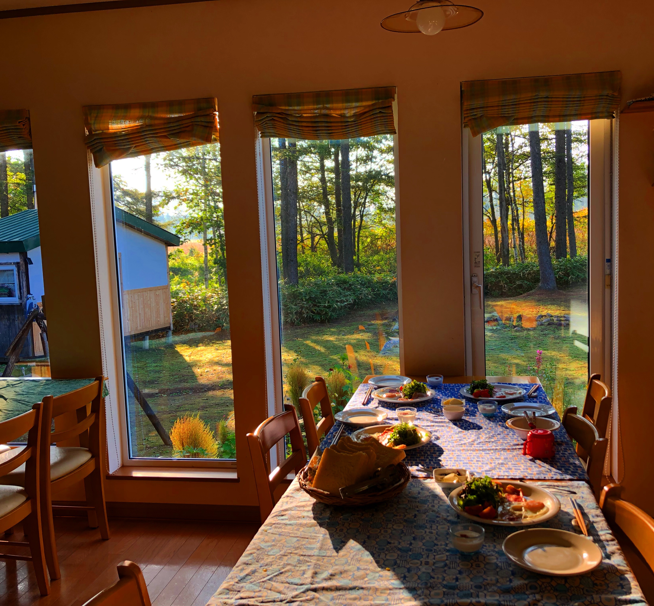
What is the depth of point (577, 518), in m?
1.30
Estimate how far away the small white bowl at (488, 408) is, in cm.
214.1
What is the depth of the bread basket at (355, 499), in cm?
140.9
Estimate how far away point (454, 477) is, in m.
1.55
